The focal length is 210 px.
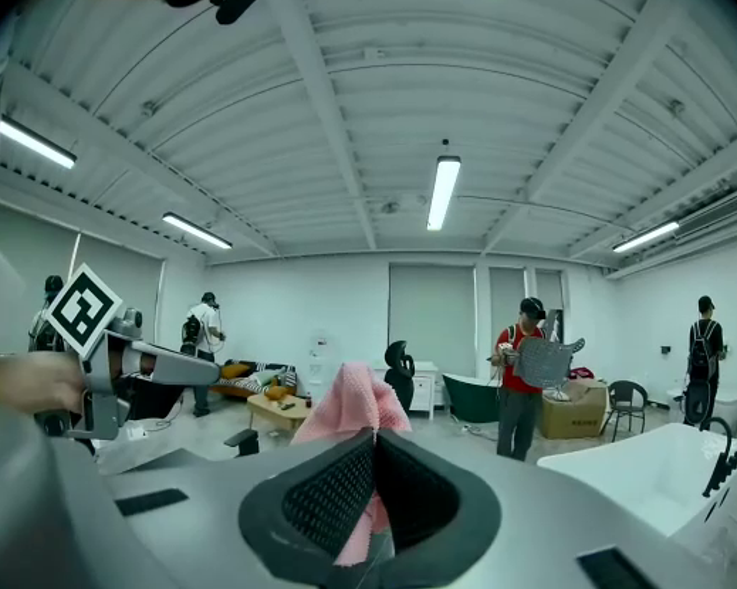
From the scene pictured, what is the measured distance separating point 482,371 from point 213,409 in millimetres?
4363

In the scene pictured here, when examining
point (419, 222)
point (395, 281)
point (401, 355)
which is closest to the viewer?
point (401, 355)

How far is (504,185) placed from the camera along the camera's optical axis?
6.906ft

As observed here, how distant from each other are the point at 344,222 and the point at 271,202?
3.473ft

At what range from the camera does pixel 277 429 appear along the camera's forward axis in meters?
2.329

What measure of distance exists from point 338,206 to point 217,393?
12.354 feet

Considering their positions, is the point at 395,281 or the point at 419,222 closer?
the point at 419,222

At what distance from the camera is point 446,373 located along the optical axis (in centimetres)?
312.8

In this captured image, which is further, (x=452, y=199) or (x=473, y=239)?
(x=473, y=239)

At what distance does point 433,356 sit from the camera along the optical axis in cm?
344.5

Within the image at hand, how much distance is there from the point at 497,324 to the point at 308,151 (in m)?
3.720

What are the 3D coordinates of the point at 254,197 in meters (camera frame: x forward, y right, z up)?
(2.507, -1.442, 1.259)

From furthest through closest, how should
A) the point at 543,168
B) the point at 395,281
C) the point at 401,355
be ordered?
the point at 395,281 > the point at 543,168 > the point at 401,355

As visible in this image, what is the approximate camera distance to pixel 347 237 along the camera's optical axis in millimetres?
3677

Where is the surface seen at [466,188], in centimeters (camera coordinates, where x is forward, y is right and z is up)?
(227.8, 112.1, 127.0)

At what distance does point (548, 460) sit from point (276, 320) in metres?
4.107

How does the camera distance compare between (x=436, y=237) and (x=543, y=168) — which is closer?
(x=543, y=168)

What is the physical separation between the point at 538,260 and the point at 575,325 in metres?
1.426

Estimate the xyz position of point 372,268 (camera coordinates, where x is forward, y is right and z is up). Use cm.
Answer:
(379.4, 7.4, 45.4)

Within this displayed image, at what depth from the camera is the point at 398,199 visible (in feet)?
7.126

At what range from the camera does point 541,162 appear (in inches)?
64.50

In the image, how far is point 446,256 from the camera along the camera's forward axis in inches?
145.02

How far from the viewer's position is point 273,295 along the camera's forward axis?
12.804 ft
